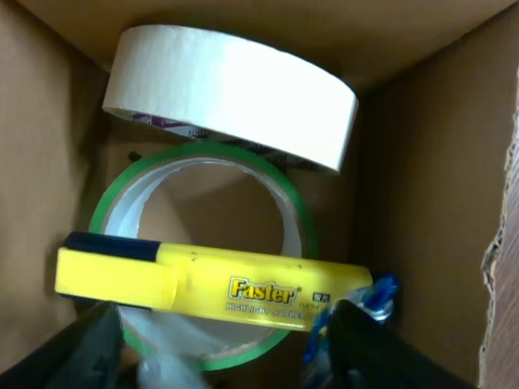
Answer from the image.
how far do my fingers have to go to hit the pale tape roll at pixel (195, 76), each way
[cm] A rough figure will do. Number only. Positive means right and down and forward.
(-1, -6, 3)
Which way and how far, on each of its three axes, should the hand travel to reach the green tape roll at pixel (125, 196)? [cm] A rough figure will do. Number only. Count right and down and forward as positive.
(-4, -1, 5)
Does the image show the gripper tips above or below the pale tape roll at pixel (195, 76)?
below
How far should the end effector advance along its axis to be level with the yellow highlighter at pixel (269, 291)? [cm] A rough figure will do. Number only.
2
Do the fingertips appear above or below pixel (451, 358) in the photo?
above
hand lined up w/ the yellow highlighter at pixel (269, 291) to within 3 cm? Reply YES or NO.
YES
